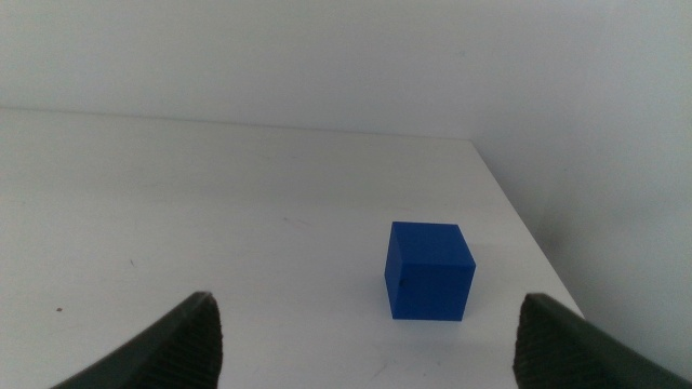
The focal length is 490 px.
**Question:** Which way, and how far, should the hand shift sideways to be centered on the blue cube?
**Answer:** 0.049 m to the right or so.

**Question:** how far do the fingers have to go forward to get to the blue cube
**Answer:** Roughly 0.186 m ahead of the tips.

